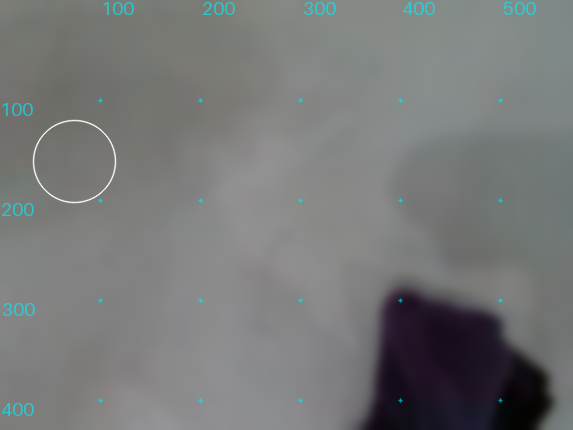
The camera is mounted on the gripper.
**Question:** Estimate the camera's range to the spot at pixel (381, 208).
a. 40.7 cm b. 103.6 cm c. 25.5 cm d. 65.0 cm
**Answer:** c

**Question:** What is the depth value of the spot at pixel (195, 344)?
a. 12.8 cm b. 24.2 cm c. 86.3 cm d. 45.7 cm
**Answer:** b

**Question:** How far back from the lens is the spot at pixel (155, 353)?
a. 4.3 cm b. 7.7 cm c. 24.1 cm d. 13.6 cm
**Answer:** c

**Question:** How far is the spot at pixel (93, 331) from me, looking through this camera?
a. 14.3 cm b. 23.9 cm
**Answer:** b

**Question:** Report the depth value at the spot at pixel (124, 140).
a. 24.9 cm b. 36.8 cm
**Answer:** a

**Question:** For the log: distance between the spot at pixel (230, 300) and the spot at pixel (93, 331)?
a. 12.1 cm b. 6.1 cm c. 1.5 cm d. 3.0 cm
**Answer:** b

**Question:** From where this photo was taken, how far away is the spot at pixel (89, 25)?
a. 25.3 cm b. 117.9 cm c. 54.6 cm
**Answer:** a

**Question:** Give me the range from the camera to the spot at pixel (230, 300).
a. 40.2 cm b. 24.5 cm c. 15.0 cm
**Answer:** b

